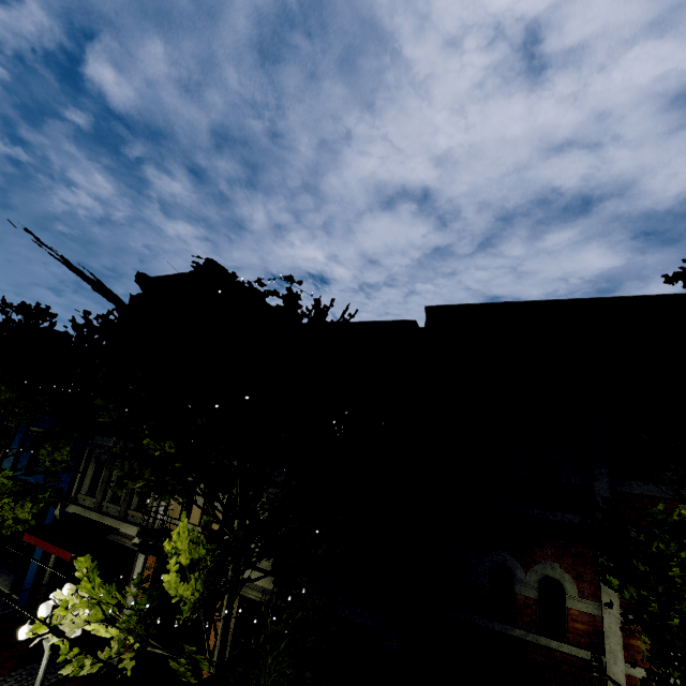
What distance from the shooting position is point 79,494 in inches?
574

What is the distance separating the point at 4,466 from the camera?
16.9 m

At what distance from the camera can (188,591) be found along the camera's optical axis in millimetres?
7707

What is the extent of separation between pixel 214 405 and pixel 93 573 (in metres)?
3.38

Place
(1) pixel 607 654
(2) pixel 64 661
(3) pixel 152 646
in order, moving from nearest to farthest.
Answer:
1. (3) pixel 152 646
2. (1) pixel 607 654
3. (2) pixel 64 661

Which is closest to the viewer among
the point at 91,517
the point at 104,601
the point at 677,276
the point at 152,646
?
the point at 677,276

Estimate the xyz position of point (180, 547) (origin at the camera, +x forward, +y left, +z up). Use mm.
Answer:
(8148, 3858, -4851)

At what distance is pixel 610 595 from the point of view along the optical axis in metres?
7.01

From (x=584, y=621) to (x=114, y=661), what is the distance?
44.8 ft

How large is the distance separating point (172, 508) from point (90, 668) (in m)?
7.21

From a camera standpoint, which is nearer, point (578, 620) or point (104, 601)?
point (104, 601)

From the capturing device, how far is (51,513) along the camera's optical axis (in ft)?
46.9

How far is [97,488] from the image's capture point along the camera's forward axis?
14.4 meters

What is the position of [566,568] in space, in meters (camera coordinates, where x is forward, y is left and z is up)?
(7.53, -4.90, -4.95)

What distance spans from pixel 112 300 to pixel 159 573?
11.6 metres

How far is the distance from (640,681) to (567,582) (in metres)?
1.76

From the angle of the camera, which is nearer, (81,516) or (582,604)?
(582,604)

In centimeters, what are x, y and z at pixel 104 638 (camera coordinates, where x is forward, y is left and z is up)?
(1176, 818, -1012)

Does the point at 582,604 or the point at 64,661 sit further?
the point at 64,661

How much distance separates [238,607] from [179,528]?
3.66 m

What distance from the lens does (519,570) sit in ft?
25.7

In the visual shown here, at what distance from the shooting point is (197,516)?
12.0 m

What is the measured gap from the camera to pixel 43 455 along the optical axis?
500 inches
